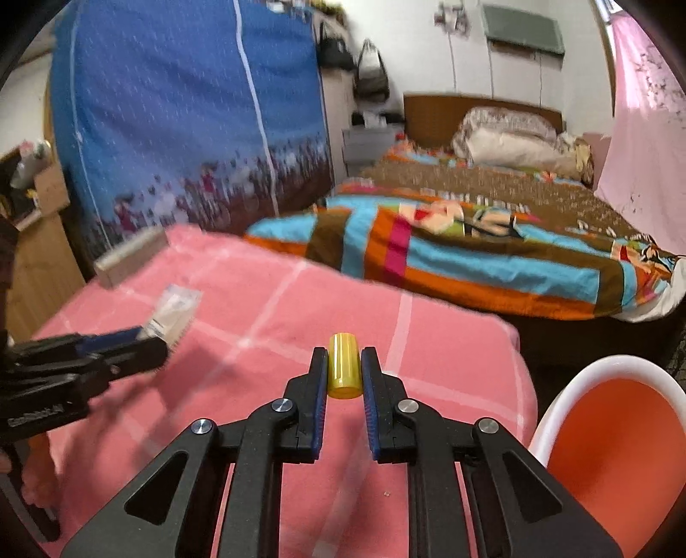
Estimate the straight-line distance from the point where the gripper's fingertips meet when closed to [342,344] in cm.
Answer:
1.7

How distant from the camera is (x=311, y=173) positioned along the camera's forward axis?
4.769 feet

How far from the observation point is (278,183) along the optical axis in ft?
3.899

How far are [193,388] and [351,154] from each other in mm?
2067

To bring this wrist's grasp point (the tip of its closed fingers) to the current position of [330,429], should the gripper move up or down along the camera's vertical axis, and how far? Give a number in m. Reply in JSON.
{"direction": "down", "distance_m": 0.037}

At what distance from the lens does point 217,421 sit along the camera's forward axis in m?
0.122

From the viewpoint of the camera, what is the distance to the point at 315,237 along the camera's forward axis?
0.504m

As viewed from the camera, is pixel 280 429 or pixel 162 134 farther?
pixel 162 134

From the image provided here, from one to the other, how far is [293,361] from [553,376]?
0.540 m

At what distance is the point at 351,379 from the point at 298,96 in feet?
5.152

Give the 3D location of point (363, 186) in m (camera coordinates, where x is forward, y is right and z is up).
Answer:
(0.897, 0.083, 0.360)

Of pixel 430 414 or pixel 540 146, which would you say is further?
pixel 540 146

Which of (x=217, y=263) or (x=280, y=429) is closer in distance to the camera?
(x=280, y=429)

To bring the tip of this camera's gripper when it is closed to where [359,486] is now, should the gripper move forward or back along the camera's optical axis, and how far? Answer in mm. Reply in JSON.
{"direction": "back", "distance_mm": 33}

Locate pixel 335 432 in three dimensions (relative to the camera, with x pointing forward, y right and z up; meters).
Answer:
(0.121, -0.003, -0.075)

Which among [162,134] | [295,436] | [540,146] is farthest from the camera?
[540,146]

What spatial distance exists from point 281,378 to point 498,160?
173.7cm

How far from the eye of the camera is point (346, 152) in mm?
1892

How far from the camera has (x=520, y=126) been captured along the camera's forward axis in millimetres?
1197

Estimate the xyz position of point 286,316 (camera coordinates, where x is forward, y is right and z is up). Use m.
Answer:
(0.195, -0.040, -0.022)

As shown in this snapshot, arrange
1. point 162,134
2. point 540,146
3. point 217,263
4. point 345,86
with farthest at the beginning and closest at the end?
point 345,86 → point 540,146 → point 162,134 → point 217,263

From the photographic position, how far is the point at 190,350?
0.560 ft

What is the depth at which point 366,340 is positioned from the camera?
17.2 cm

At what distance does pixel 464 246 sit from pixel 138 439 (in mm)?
504

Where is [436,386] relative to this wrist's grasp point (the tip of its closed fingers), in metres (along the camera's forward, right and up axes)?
(0.014, 0.057, -0.023)

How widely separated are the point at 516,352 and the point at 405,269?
0.285 meters

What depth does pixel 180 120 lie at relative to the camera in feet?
2.128
